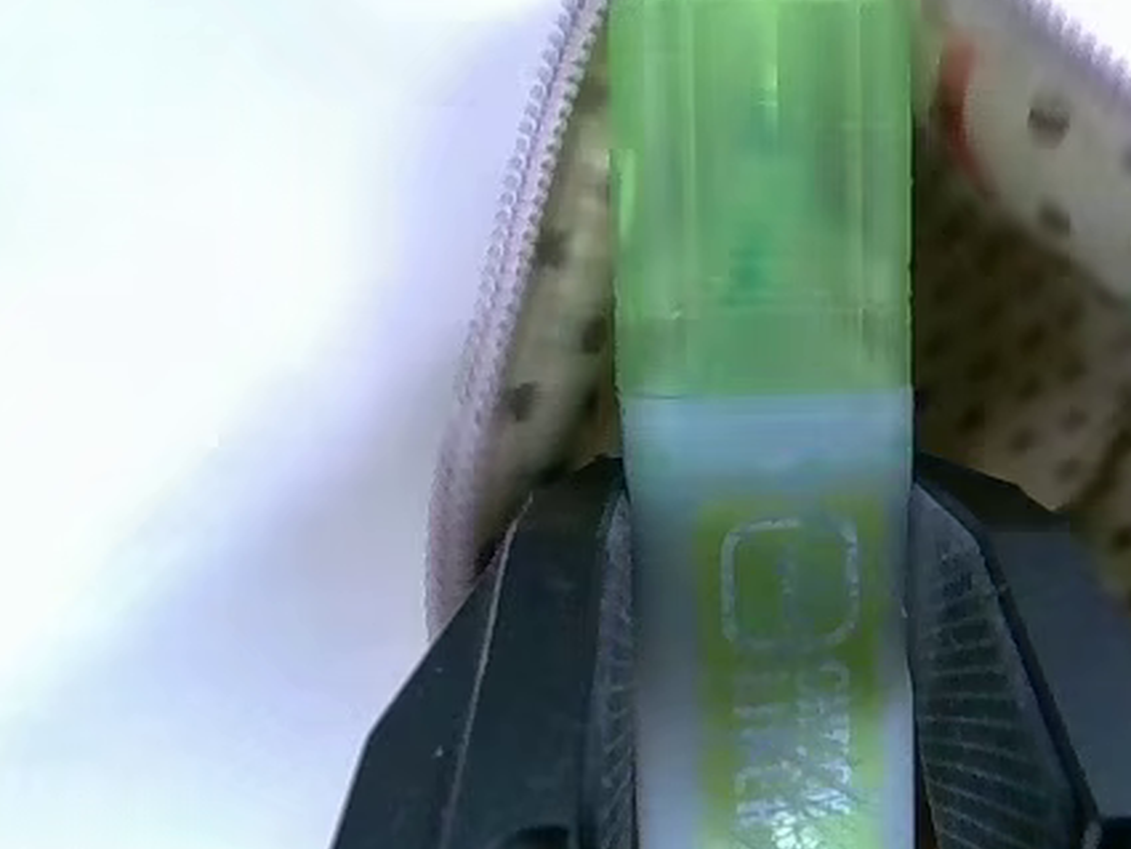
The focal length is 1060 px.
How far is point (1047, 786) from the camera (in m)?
0.060
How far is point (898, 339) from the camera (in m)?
0.087
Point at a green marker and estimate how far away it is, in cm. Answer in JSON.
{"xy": [762, 118], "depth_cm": 8.4}
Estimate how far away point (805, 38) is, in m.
0.084
